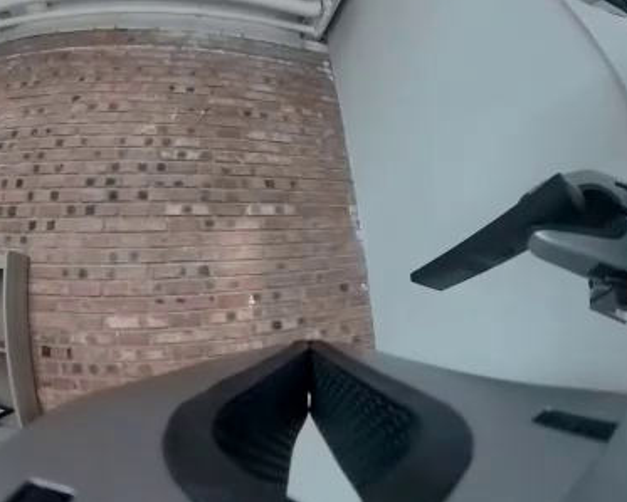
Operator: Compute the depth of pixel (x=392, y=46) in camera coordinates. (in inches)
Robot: The camera is 33.4 in from pixel (x=392, y=46).
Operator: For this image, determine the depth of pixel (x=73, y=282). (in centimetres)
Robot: I'd estimate 71.3 cm.
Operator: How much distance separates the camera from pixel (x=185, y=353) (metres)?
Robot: About 0.844 m.
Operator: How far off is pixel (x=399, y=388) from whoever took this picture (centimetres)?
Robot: 7.5 cm, roughly.
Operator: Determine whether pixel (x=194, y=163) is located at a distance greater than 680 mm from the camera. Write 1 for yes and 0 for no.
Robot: 1
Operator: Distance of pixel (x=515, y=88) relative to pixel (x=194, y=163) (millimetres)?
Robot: About 1120 mm.
